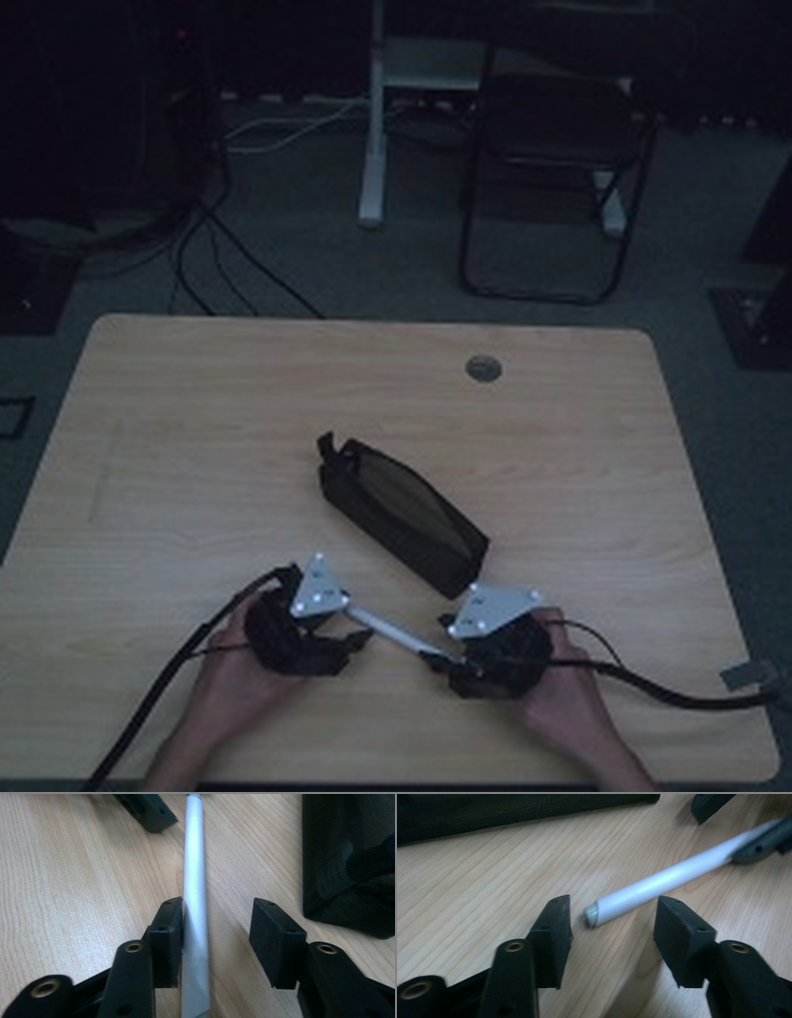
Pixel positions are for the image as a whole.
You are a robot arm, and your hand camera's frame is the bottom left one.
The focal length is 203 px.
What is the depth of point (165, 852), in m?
0.134
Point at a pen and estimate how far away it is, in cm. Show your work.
Position in the image: (195, 878)
Endpoints: (184, 906), (206, 906)
Size in the image = 206 − 184 = 22 px
Actual size ≈ 1.1 cm
Depth = focal length × actual size / size in the image = 203 × 1.1 / 22 = 10.2 cm
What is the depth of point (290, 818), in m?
0.153
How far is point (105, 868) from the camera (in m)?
0.127
